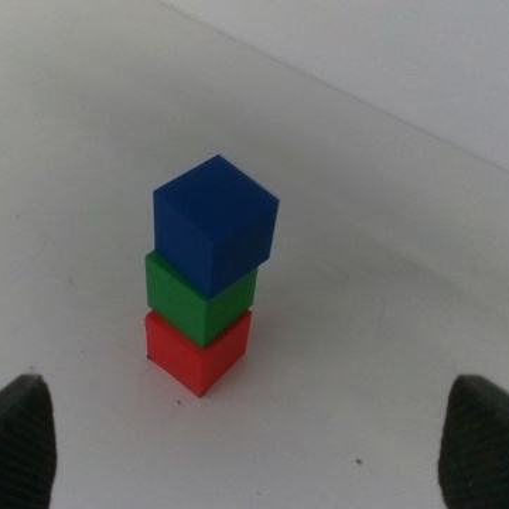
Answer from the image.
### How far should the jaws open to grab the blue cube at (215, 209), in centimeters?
6.9 cm

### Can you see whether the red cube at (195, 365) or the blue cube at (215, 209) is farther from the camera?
the red cube

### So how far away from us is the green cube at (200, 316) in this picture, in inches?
14.5 in

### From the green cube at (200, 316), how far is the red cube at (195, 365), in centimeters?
5.1 cm

